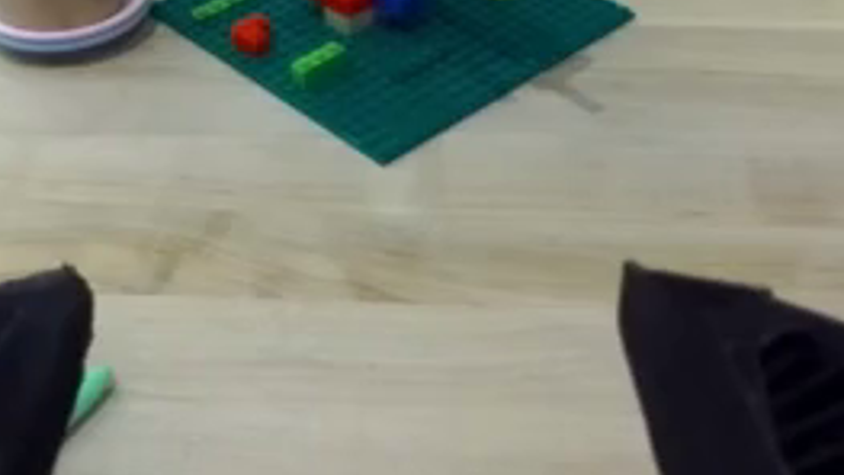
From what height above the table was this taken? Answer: roughly 28.6 cm
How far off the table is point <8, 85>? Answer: roughly 0.0 cm
